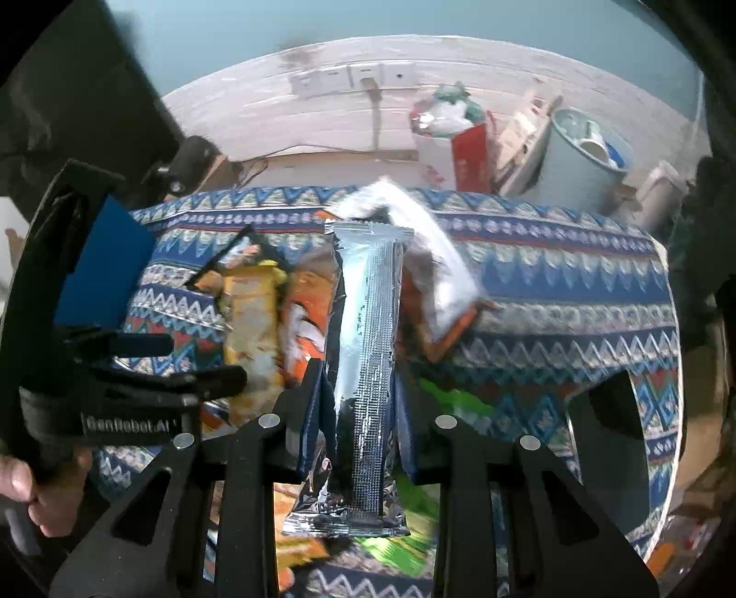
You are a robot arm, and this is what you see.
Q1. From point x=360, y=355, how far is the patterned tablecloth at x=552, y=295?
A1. 198 mm.

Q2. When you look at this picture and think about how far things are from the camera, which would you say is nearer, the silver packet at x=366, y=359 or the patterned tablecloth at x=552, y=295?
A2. The silver packet.

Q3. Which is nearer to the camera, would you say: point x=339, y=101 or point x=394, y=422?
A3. Point x=394, y=422.

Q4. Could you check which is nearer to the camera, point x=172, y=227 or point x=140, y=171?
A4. Point x=172, y=227.

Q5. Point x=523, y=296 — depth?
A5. 212 mm.

